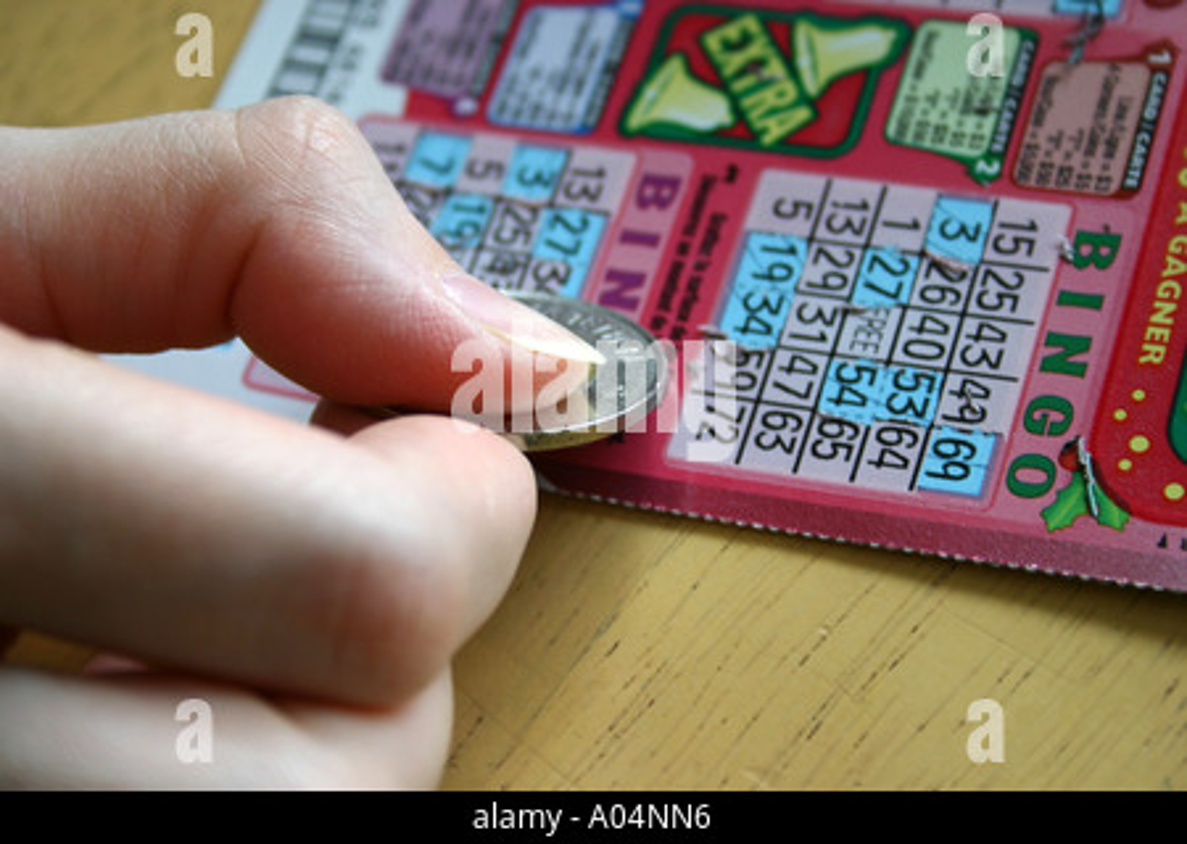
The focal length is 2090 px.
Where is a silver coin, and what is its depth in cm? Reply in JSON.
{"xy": [605, 383], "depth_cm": 19.9}
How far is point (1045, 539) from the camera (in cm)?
18.8
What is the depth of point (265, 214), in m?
0.187
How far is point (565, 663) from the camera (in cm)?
19.1
